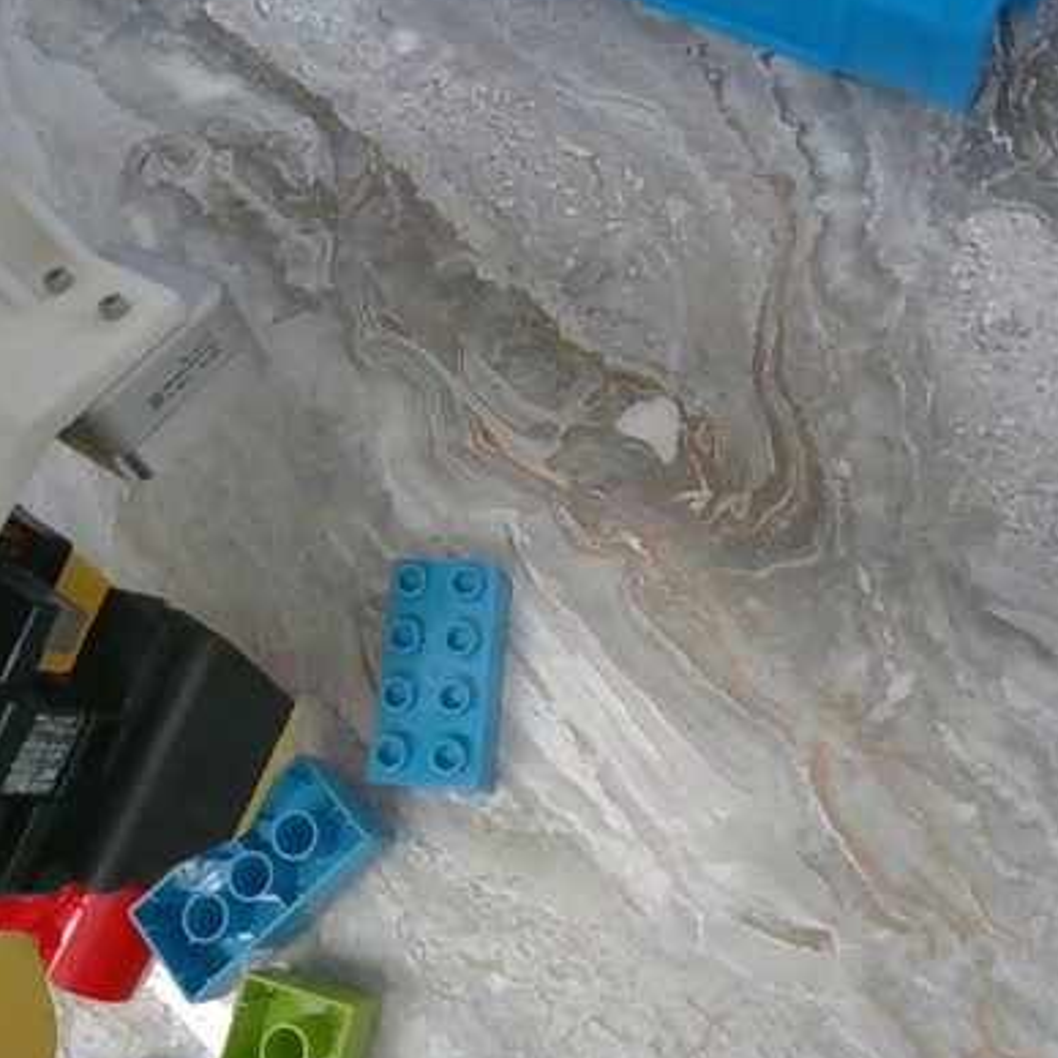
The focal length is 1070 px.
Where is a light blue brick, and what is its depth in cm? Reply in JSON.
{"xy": [443, 636], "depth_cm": 29.2}
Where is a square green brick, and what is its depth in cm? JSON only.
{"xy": [298, 1032], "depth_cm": 27.1}
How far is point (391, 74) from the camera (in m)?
0.379
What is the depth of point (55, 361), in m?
0.199
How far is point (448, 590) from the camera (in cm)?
30.0
